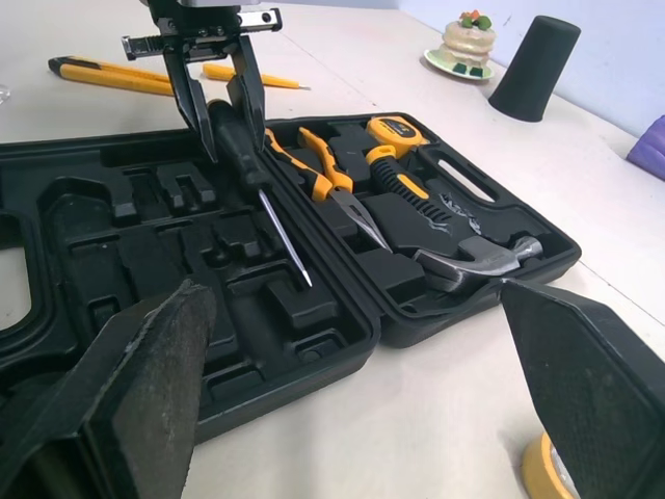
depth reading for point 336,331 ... 8.8 in
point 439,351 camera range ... 9.4 in
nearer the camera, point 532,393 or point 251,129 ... point 532,393
